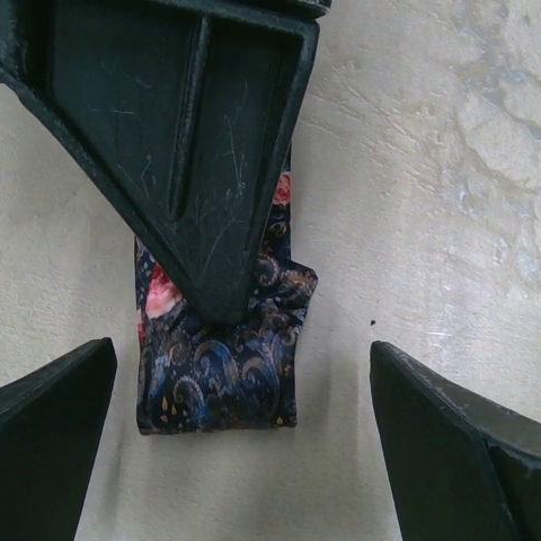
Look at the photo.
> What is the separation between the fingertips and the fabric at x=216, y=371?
1.2 cm
